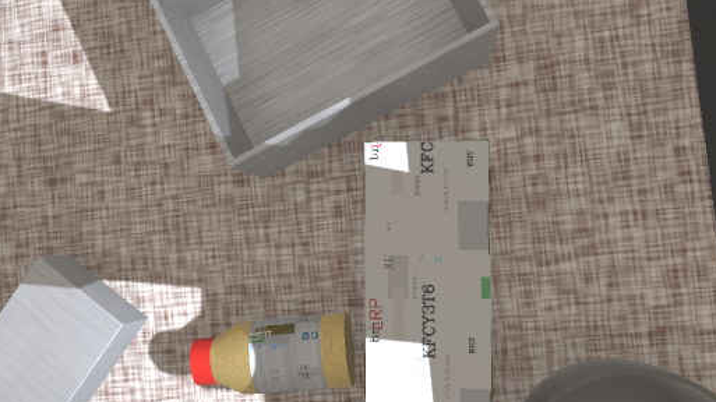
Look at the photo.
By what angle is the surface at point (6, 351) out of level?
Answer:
0°
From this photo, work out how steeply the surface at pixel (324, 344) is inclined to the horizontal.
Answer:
19°
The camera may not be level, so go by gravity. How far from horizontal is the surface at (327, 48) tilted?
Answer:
0°
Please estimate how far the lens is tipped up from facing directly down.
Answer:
6°
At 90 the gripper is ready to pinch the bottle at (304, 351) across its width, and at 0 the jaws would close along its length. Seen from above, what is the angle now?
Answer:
5°
